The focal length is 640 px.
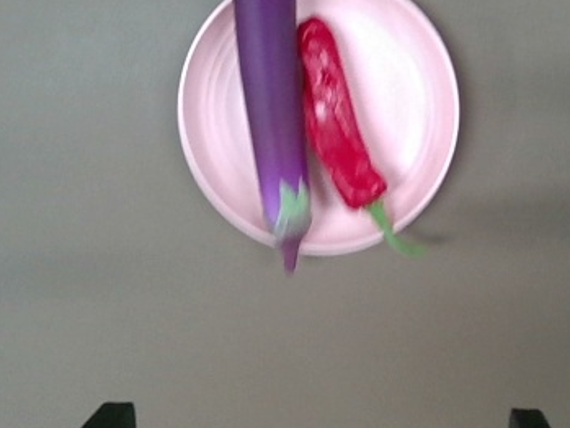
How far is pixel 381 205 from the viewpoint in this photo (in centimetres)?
44.7

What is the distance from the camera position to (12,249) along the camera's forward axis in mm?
541

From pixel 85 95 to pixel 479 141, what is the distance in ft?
0.972

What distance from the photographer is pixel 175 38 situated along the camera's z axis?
18.62 inches

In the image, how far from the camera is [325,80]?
42.2cm

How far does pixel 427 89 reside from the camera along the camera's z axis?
43.4 centimetres

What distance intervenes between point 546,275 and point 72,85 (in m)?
0.385

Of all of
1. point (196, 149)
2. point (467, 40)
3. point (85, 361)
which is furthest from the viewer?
point (85, 361)

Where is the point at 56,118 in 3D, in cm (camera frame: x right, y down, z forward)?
(-17.3, -7.3, 50.6)

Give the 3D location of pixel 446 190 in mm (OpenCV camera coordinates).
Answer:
(120, -18, 457)

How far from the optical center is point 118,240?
52.1cm

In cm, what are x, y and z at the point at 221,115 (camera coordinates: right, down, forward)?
(-4.5, -7.1, 46.5)

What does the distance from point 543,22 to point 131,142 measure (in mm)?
314

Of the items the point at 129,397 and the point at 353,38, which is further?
the point at 129,397

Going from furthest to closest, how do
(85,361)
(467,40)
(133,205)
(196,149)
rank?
1. (85,361)
2. (133,205)
3. (196,149)
4. (467,40)

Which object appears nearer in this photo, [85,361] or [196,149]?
[196,149]

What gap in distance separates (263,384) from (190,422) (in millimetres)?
75

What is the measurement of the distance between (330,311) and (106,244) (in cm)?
18.6

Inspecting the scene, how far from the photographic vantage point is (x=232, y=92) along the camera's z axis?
458 mm

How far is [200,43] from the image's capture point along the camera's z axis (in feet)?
1.445

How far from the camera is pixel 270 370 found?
521 millimetres

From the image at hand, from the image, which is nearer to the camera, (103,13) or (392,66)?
(392,66)

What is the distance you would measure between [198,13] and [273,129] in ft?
0.385
